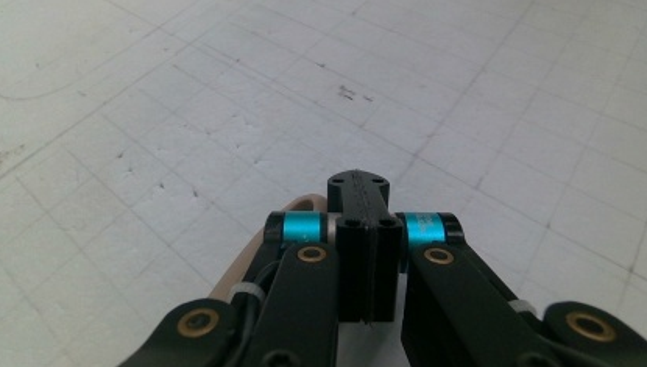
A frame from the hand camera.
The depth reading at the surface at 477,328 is 5.1 cm.
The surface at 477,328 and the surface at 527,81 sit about 12.8 cm from each other.
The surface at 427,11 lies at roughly 17.1 cm from the camera.
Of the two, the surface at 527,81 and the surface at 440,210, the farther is the surface at 527,81.
